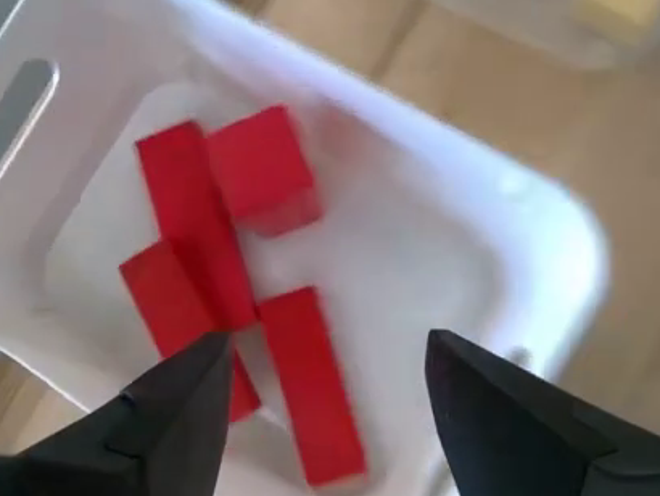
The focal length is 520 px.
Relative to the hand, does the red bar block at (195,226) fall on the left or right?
Left

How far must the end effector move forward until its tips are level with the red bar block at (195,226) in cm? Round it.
11 cm

